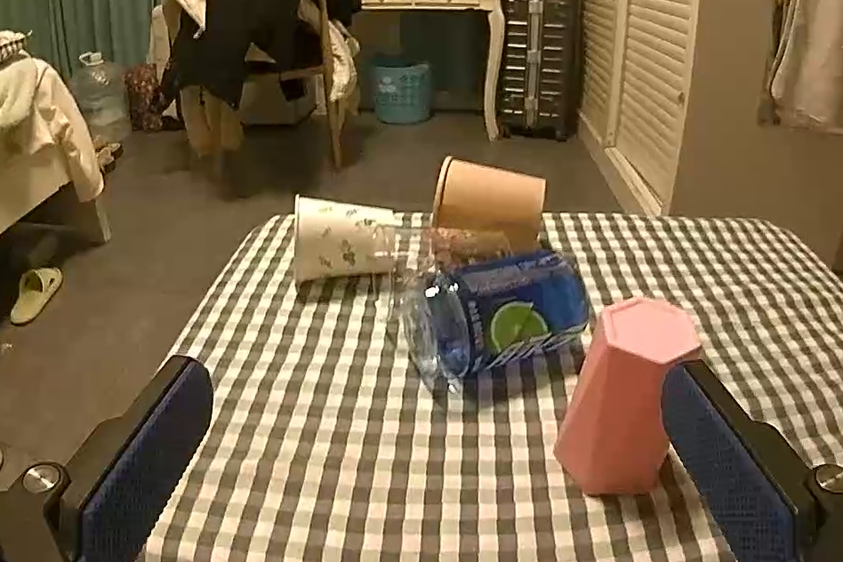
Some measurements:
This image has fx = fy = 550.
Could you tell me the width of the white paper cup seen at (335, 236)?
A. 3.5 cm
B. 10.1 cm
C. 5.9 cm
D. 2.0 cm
C

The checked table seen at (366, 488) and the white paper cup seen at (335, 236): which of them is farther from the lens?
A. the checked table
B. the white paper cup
B

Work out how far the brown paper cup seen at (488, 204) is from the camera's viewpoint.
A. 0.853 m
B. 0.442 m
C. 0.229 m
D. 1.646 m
B

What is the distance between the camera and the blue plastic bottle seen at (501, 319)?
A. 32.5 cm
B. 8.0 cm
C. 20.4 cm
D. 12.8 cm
A

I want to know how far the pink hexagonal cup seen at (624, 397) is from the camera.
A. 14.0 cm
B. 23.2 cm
B

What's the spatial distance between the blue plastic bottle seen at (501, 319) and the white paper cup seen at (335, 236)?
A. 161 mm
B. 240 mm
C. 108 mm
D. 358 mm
A

